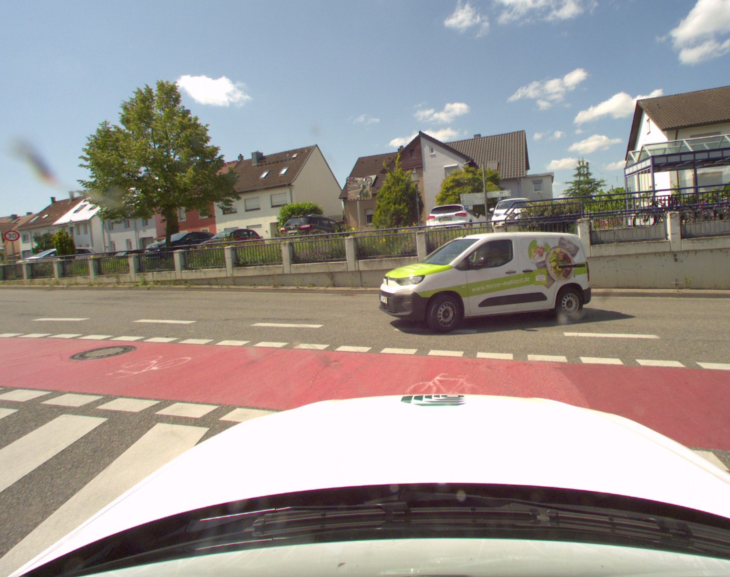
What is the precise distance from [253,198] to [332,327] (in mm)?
38863

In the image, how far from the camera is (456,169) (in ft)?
88.5

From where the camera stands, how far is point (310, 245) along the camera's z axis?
48.0 ft

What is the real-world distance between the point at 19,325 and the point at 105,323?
214cm

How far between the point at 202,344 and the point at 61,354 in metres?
1.91

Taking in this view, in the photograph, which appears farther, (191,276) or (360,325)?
(191,276)

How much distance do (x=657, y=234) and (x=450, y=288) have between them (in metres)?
8.31

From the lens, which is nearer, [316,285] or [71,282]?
[316,285]

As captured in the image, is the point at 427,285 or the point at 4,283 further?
the point at 4,283

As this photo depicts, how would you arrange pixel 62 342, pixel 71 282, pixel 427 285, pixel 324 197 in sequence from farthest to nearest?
pixel 324 197 → pixel 71 282 → pixel 62 342 → pixel 427 285

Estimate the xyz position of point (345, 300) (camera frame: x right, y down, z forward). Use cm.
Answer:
(-48, 32, 1155)

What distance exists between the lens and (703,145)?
1158 cm

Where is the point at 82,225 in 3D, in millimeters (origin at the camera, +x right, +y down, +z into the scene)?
(-39839, -9309, 62536)

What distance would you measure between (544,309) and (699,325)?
2833 millimetres

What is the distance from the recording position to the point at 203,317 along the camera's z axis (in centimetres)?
965

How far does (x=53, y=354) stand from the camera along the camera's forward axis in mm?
6776

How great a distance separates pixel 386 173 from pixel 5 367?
3085 cm

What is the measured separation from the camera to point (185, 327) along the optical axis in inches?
336

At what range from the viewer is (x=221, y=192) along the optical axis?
1947cm

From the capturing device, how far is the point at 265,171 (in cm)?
4481

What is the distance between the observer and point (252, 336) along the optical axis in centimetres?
713

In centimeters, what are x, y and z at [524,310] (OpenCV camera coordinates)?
(319, 43, 736)

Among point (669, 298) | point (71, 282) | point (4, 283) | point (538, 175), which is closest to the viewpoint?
point (669, 298)
